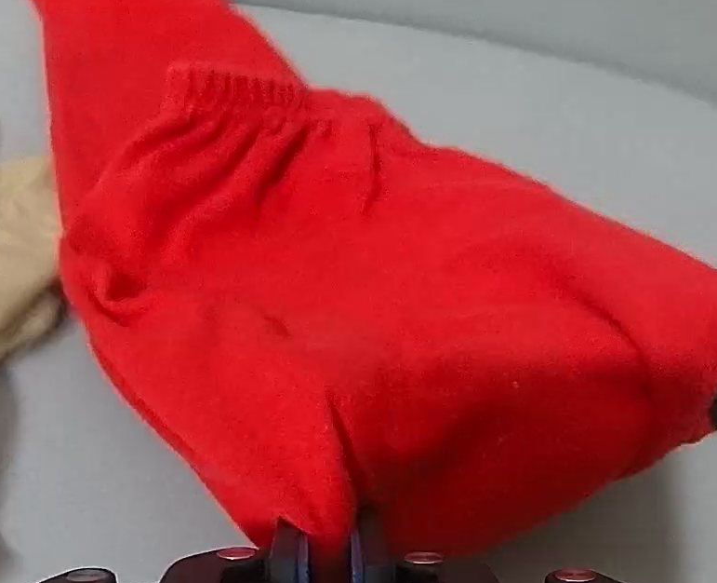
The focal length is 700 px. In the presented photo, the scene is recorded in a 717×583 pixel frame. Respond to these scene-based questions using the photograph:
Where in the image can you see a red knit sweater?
[325, 268]

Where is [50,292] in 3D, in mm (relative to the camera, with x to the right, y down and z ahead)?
(-120, -1, 252)

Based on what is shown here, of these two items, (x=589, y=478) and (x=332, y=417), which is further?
(x=589, y=478)

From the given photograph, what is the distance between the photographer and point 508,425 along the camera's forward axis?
0.168 meters

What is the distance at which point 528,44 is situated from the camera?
0.538 metres

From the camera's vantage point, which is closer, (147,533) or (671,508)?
(147,533)

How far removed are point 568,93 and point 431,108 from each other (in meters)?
0.127

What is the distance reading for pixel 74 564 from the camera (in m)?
0.181

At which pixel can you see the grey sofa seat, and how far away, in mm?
[650,101], 514 mm

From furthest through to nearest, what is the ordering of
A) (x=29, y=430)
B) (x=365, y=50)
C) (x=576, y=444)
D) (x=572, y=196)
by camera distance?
(x=365, y=50)
(x=572, y=196)
(x=29, y=430)
(x=576, y=444)

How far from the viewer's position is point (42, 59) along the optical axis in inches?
15.94

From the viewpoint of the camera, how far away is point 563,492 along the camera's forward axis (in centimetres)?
17.7

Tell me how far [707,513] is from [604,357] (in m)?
0.119

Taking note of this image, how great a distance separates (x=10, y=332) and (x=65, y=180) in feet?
0.260

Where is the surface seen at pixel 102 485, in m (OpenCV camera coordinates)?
(-0.082, 0.061, 0.204)

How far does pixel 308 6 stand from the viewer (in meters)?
0.519

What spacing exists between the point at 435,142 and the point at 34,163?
222 millimetres

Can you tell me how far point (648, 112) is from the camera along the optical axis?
497 mm

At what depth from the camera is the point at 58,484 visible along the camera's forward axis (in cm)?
20.0
